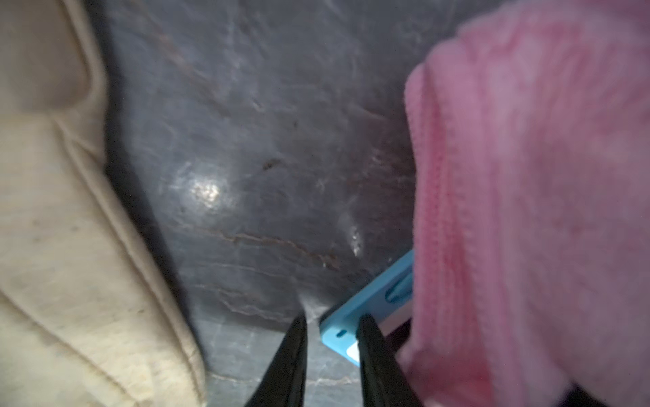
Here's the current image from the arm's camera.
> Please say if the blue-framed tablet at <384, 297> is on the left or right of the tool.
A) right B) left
A
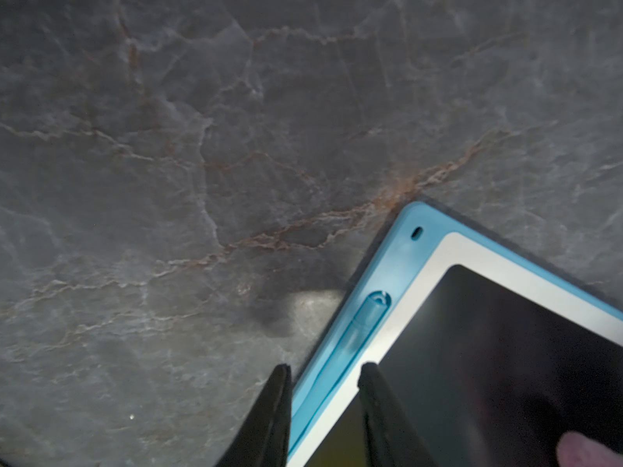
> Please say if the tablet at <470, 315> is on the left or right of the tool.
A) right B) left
A
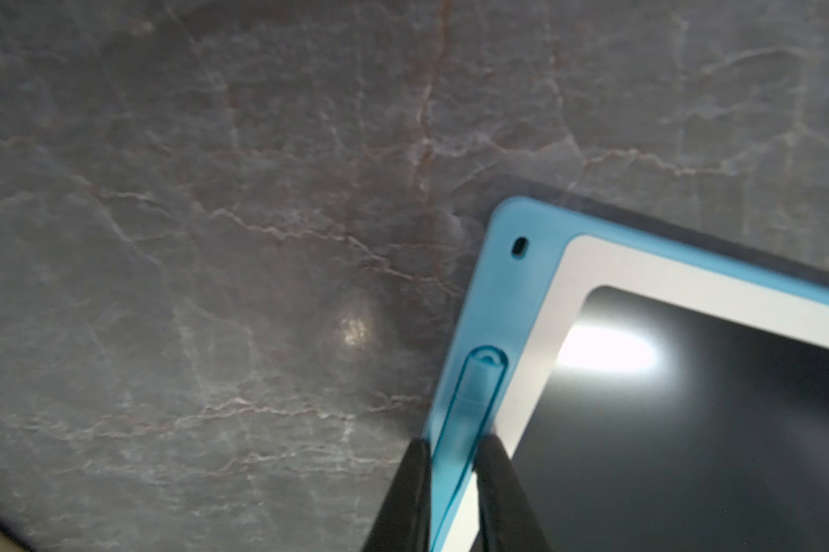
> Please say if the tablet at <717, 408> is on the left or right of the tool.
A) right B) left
A
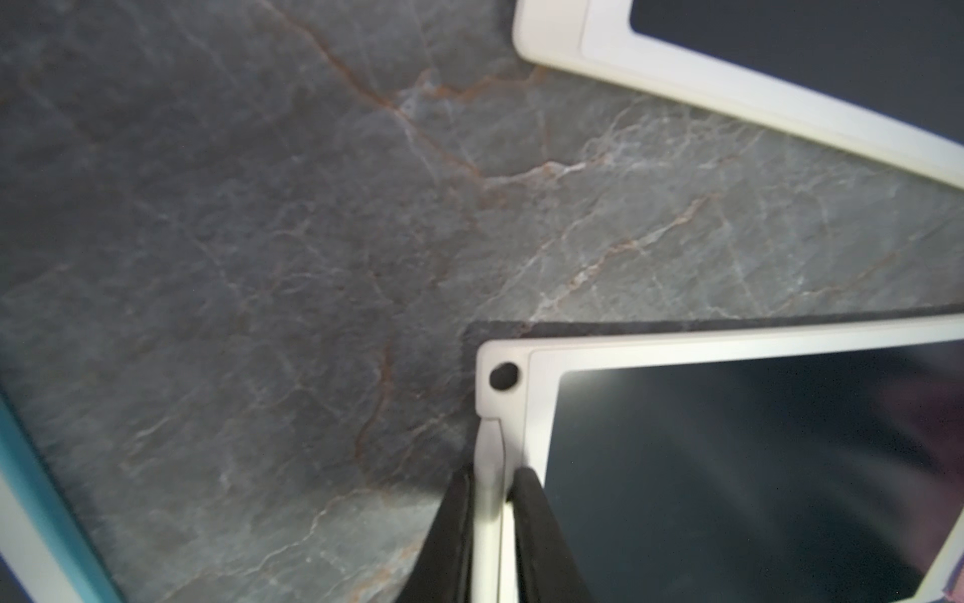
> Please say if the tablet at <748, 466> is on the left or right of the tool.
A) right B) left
A
